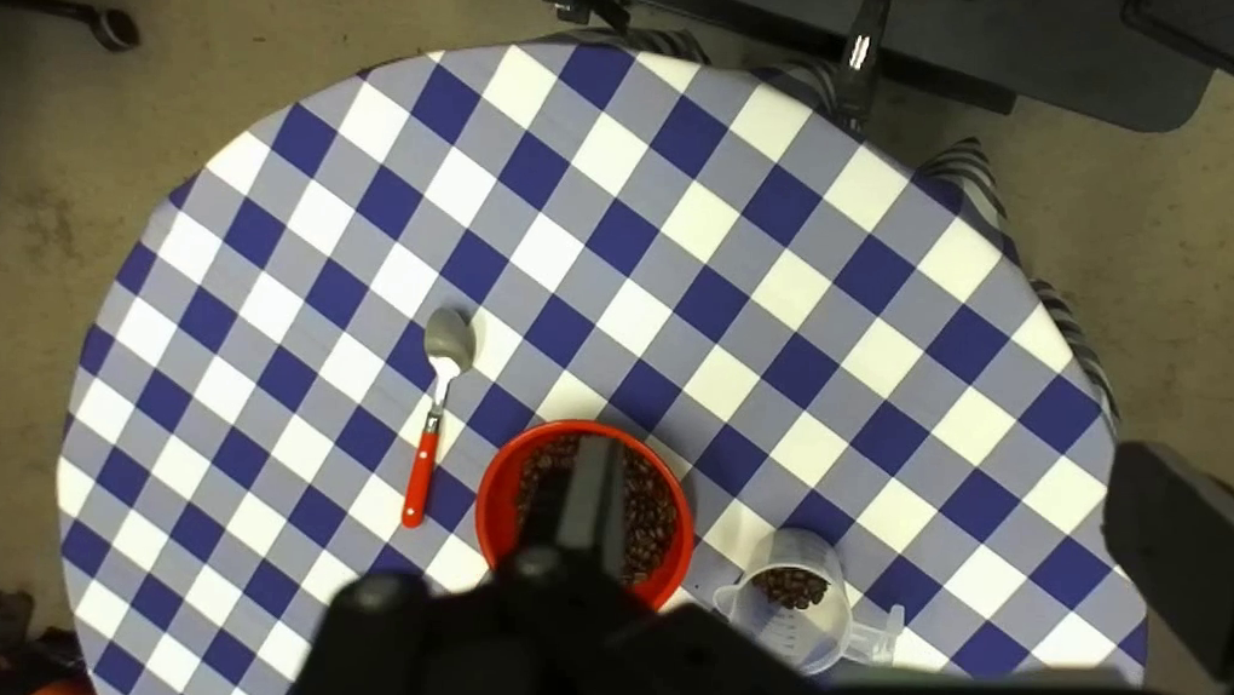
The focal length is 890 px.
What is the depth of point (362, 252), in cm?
67.9
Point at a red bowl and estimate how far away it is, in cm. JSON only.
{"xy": [502, 477], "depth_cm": 65.3}
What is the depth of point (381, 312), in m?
0.69
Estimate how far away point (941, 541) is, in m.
0.66
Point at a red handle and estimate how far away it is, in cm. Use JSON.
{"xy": [421, 475], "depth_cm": 70.2}
